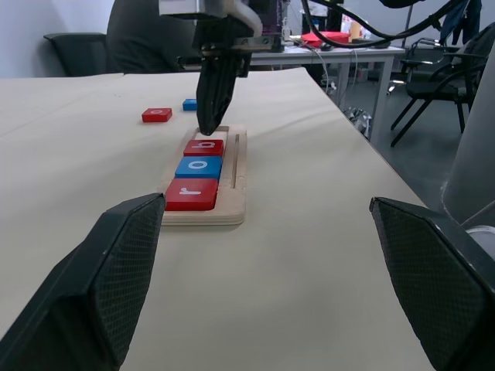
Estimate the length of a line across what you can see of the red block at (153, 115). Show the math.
True size ≈ 3.5 cm
Edge pixels: (141, 115), (172, 115)
Size in pixels = 172 - 141 = 31 px
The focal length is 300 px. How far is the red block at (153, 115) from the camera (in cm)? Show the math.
Distance from the camera = focal length · true size / size in pixels = 300 · 3.5 / 31 = 33.9 cm
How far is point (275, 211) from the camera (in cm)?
19.8
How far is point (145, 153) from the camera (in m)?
0.276
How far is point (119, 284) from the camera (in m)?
0.066
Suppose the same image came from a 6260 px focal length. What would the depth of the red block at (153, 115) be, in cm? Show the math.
Distance from the camera = focal length · true size / size in pixels = 6260 · 3.5 / 31 = 706.8 cm
